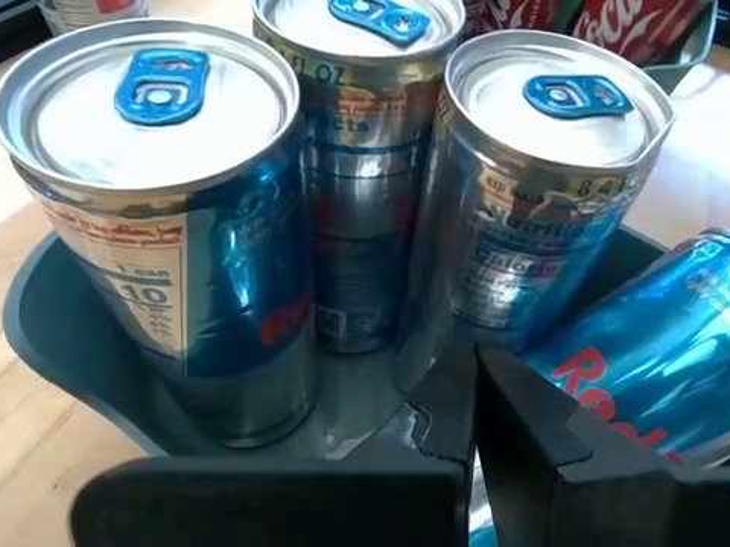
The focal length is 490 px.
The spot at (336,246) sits 15.4 cm from the camera.
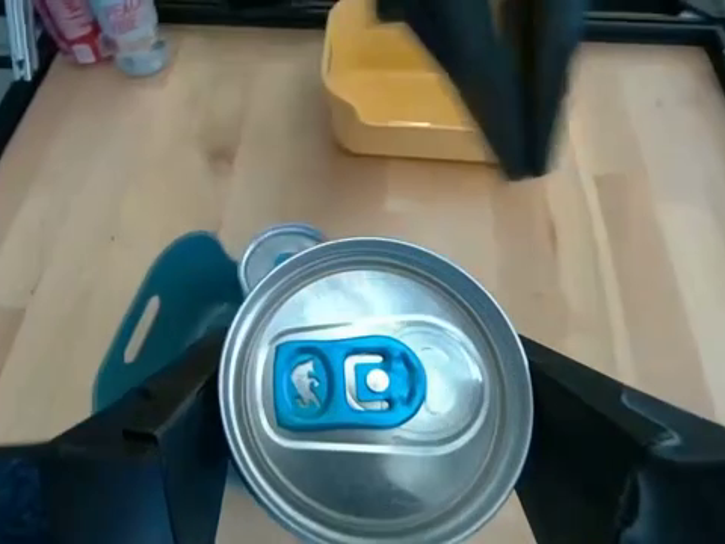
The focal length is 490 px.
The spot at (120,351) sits 29.0 cm from the camera.
